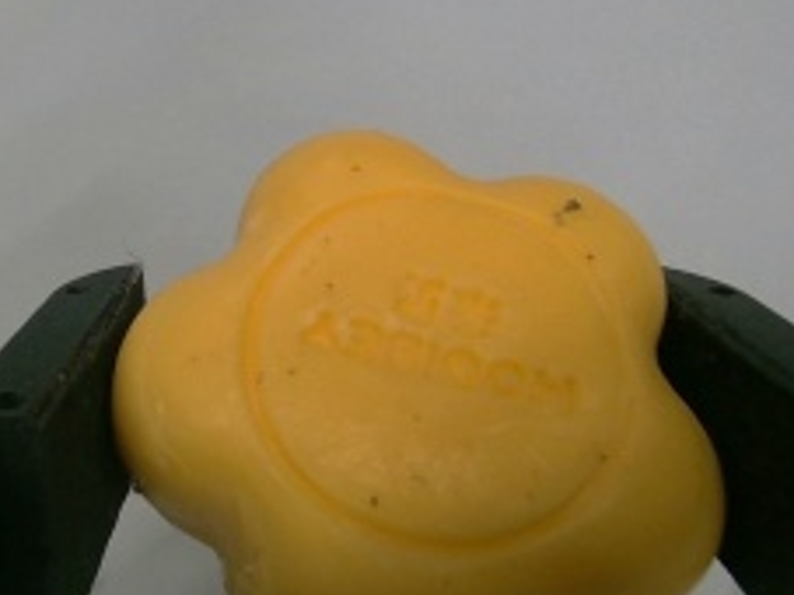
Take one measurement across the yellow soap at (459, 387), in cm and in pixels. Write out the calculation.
Actual span ≈ 5.5 cm
Opposite edges: (154, 505), (663, 309)
Apparent span = √((663 - 154)² + (505 - 309)²) = 545 px
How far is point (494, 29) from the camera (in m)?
0.183
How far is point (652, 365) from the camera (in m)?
0.074
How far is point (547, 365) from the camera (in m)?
0.068
